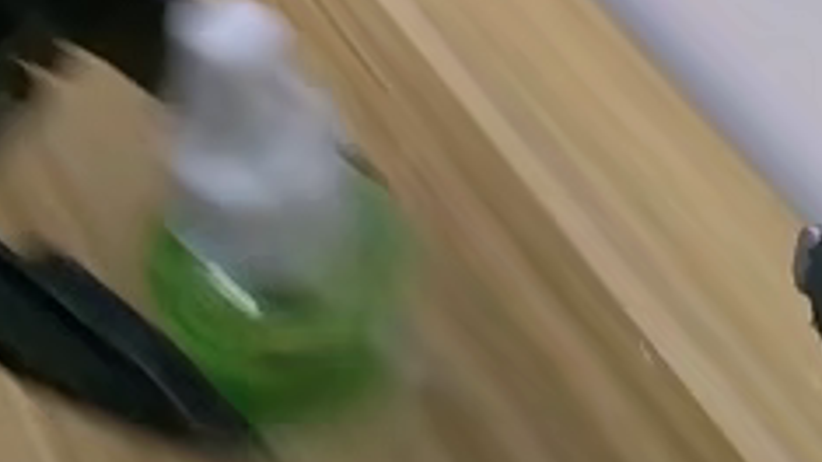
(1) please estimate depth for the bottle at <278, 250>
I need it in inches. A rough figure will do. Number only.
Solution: 10
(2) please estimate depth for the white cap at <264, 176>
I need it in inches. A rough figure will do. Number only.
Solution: 9
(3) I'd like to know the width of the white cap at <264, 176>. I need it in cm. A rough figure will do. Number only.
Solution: 3
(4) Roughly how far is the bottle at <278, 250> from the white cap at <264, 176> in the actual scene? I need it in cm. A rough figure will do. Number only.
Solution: 2
